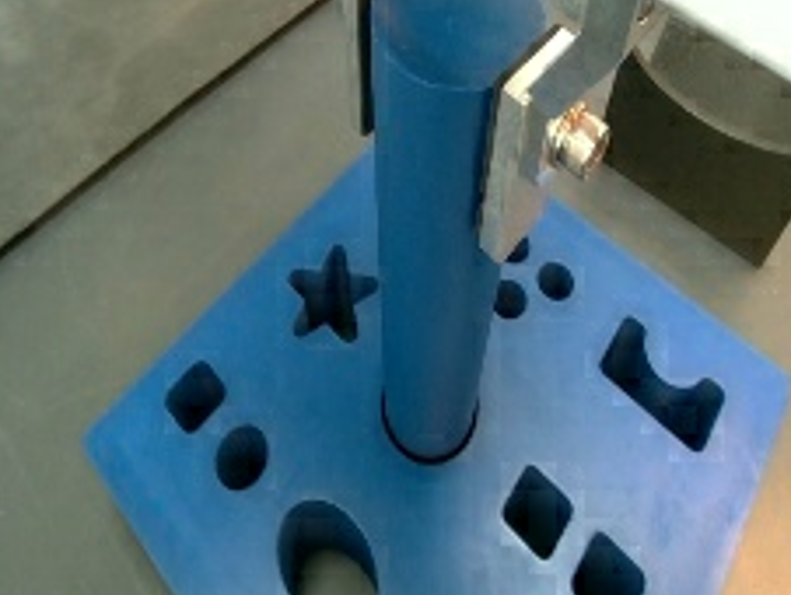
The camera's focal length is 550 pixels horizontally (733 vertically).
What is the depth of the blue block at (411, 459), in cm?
22.7
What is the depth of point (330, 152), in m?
0.392
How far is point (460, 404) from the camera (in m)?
0.203
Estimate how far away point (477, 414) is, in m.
0.243
